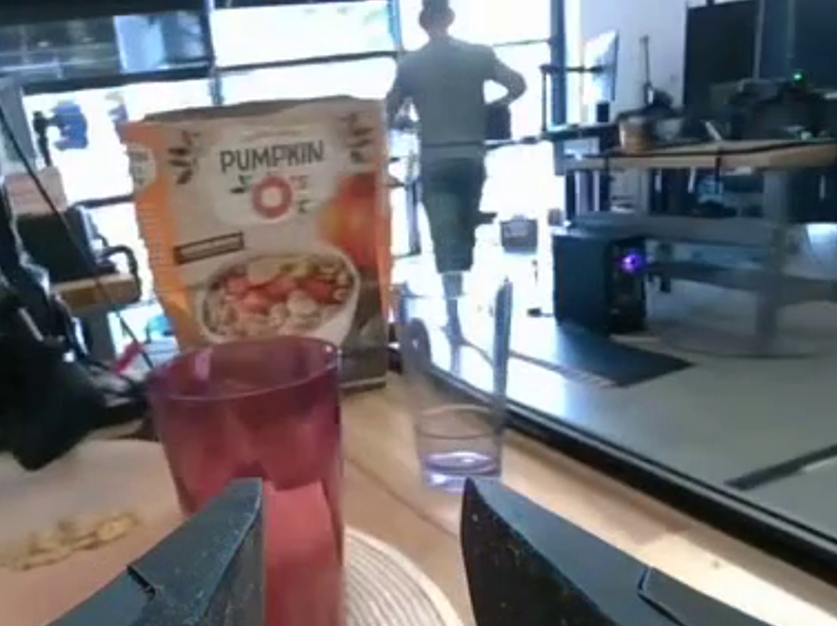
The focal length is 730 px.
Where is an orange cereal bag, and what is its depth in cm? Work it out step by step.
Position in the image: (258, 174)
Edge pixels: (150, 253), (390, 239)
Apparent size = √((390 − 150)² + (253 − 239)²) = 240 px
Real size ≈ 23.2 cm
Depth = focal length × real size ÷ apparent size = 730 × 23.2 ÷ 240 = 70.6 cm
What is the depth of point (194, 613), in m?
0.065
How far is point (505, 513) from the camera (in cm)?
9.2
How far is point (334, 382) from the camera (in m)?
0.314
